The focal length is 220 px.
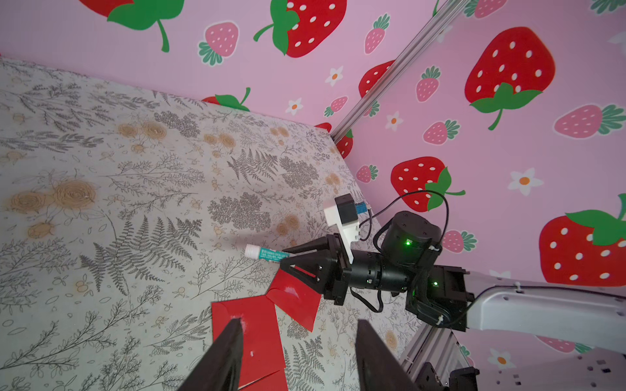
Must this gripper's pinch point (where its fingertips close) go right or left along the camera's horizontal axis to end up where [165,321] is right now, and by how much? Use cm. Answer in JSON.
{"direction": "left", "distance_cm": 18.1}

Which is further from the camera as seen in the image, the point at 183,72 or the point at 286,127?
the point at 286,127

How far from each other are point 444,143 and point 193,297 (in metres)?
0.750

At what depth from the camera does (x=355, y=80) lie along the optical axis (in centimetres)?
71.8

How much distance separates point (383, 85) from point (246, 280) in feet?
2.470

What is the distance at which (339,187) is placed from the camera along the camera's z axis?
69.2 cm

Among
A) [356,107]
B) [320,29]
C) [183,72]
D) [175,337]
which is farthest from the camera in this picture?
[356,107]

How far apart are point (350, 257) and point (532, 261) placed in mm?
563

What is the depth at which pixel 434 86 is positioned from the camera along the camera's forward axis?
0.682 m

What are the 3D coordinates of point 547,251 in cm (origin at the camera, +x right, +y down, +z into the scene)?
(59.2, 11.1, 53.5)

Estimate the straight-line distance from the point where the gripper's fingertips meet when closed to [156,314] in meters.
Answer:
0.281

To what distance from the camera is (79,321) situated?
24.2cm

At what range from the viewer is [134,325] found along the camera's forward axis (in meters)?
0.265

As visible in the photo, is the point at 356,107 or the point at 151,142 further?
the point at 356,107

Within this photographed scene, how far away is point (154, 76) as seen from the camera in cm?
40.7

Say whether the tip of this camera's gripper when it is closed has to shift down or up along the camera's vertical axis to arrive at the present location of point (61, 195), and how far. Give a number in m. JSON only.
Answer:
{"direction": "up", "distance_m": 0.060}

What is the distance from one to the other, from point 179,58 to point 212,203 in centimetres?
26.3

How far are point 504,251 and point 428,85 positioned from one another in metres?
0.505

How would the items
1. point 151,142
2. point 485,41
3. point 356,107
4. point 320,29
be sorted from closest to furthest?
point 151,142, point 320,29, point 485,41, point 356,107

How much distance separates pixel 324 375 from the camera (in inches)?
14.39

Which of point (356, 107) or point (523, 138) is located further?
point (356, 107)

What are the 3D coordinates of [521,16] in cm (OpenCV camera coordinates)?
(53.1, -42.9, 53.9)

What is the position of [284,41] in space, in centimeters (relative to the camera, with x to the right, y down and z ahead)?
(-4.7, -33.3, 48.1)

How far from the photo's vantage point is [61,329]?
0.232 meters

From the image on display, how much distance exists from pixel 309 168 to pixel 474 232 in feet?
1.677

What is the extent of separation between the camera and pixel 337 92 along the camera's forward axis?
28.34 inches

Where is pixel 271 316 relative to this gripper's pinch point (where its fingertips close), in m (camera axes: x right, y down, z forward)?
(-0.057, 0.128, 0.272)
